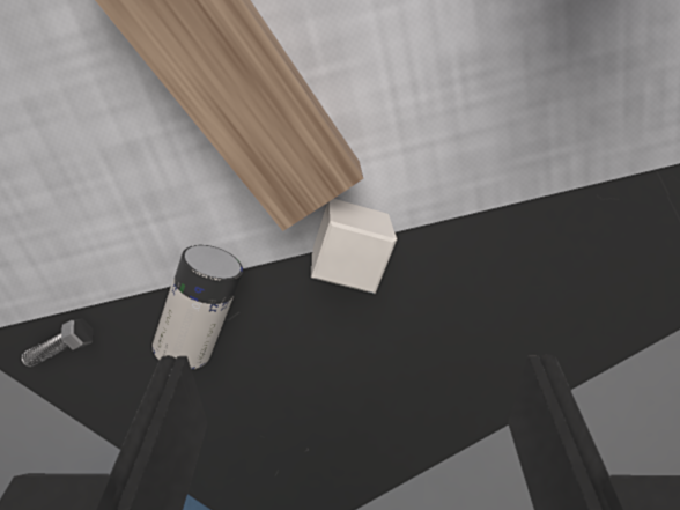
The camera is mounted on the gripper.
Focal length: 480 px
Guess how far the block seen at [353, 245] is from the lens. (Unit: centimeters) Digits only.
18.4
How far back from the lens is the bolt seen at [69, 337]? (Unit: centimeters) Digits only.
21.9
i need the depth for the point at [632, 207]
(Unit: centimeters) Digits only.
21.1
